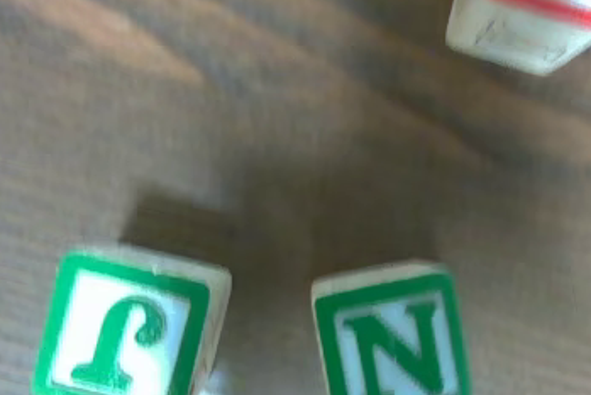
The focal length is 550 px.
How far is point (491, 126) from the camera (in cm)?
14.5
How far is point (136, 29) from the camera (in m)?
0.137
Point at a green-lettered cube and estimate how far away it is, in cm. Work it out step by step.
Location: (385, 309)
Opposite edges: (321, 357), (461, 330)
Size in the image = √((461 - 321)² + (357 - 330)²) = 143 px
Physical size ≈ 2.9 cm
Depth = focal length · physical size / size in the image = 550 · 2.9 / 143 = 11.2 cm
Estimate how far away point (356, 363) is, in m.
0.110
